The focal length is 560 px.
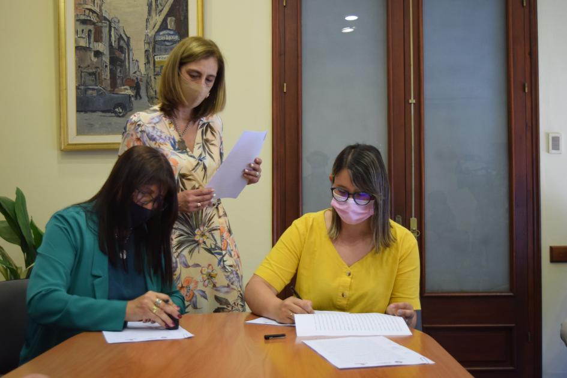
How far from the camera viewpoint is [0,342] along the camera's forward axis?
173 centimetres

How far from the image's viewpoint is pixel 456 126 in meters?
3.44

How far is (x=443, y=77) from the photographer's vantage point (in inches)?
135

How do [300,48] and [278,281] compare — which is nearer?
[278,281]

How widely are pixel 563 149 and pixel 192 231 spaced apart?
2.46 metres

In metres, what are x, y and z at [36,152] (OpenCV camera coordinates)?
(-1.52, -0.22, 3.43)

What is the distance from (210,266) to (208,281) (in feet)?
0.18

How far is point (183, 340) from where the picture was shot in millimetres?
1399

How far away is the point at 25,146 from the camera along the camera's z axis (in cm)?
344

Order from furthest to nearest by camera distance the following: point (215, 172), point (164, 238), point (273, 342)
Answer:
point (215, 172), point (164, 238), point (273, 342)

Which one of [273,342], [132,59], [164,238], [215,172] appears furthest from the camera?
[132,59]

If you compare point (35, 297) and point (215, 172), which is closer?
point (35, 297)

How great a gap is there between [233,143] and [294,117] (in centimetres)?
41

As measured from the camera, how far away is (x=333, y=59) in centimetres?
344

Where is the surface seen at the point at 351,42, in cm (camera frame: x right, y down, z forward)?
(42, -91, 344)

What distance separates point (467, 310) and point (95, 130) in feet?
8.21

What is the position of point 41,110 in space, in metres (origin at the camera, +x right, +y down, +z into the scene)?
(-1.49, -0.48, 3.42)

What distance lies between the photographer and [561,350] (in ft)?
11.0

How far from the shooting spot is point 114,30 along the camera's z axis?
3379mm

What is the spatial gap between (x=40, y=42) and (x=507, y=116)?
114 inches

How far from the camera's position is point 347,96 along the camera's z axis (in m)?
3.44

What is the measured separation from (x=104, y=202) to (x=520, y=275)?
269cm
